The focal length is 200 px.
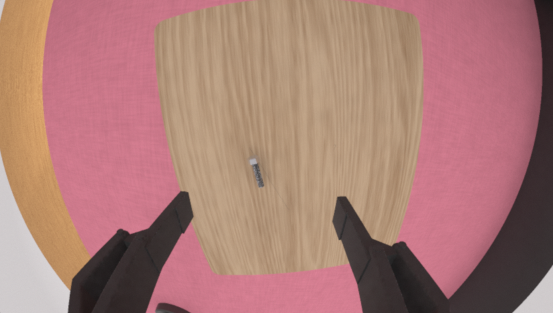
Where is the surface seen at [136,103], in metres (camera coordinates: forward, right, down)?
(0.155, -0.136, -0.051)

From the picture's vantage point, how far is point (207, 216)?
198 mm

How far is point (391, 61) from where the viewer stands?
5.87 inches

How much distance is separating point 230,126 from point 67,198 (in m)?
0.321

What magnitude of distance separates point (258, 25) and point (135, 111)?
0.461 ft

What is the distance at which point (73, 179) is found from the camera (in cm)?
18.0

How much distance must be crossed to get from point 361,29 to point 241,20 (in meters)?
0.104

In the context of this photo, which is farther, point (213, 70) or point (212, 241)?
point (212, 241)

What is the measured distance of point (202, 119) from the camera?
0.164m

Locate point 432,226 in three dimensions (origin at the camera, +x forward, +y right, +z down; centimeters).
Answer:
(22.5, 23.9, 10.8)

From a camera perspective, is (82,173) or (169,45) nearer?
(169,45)

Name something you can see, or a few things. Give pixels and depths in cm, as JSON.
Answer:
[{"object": "bolt", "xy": [256, 169], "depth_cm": 17.3}]

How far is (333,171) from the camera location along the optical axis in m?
0.185

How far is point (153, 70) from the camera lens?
14.6 centimetres

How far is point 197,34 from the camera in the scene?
13.8 cm

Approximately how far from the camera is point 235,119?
0.165m

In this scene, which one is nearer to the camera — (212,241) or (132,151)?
(132,151)

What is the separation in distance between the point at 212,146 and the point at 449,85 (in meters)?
0.266
